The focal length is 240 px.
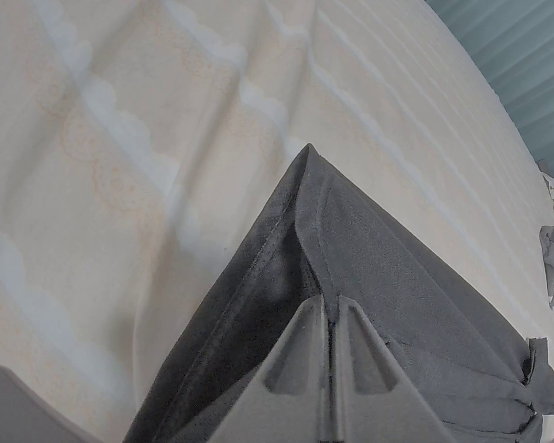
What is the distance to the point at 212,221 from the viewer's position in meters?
0.111

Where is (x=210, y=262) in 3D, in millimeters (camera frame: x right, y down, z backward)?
(-29, 18, -107)

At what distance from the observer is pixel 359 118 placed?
17.3 cm

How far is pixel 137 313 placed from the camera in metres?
0.091

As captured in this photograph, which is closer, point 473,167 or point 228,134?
point 228,134

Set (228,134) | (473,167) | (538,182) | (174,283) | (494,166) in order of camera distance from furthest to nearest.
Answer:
(538,182), (494,166), (473,167), (228,134), (174,283)

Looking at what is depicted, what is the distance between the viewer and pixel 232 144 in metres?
0.123

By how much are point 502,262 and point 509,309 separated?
0.222ft

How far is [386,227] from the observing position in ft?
0.476

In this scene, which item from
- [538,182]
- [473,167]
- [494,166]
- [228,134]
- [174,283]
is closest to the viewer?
[174,283]

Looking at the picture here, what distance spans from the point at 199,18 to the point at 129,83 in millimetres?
75

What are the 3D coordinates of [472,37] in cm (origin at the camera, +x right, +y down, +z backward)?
(99.0, -95.0, -72.5)

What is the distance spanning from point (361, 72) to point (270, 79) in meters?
0.114

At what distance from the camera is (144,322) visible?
0.091m

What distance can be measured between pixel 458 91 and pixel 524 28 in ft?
3.568

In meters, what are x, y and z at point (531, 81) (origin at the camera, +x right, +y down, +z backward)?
(1.357, -0.725, -0.658)

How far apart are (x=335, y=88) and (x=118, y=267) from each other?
0.186m

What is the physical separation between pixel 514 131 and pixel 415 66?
2.685ft

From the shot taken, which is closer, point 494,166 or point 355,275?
point 355,275

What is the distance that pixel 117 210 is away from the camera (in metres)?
0.095

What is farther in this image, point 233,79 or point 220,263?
point 233,79

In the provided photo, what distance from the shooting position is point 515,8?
46.1 centimetres

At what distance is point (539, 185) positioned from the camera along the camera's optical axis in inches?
23.75
